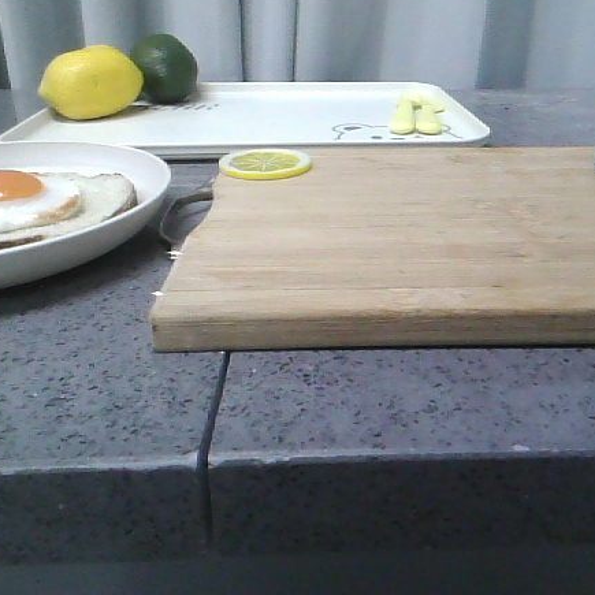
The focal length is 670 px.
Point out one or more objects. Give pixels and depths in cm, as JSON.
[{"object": "green lime", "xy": [168, 64], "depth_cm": 65.0}, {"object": "white bear print tray", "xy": [393, 122], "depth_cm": 56.7}, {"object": "yellow lemon", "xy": [88, 82], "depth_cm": 58.6}, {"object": "grey pleated curtain", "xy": [579, 12], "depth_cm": 81.7}]
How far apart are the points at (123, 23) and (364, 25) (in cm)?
28.3
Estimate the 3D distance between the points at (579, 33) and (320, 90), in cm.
33.7
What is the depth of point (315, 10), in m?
0.77
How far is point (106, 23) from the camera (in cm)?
75.6
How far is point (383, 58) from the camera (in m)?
0.85
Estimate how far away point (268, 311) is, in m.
0.26
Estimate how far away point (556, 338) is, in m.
0.26
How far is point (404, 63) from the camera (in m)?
0.84
